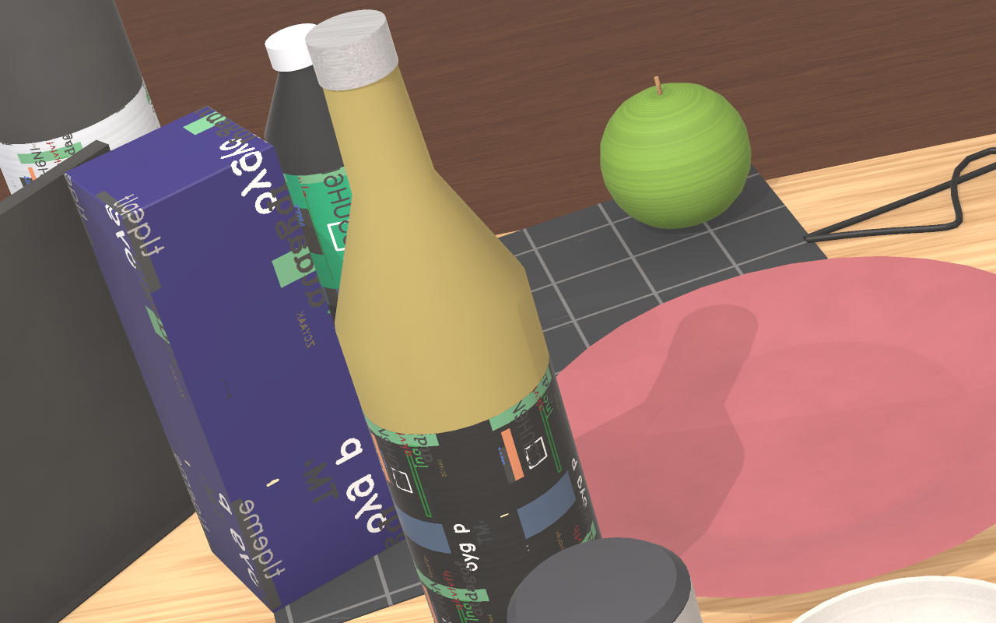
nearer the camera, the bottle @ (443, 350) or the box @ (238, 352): bottle
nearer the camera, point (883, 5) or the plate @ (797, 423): plate @ (797, 423)
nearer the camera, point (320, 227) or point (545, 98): point (320, 227)
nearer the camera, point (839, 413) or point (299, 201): point (839, 413)
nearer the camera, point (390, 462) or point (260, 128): point (390, 462)
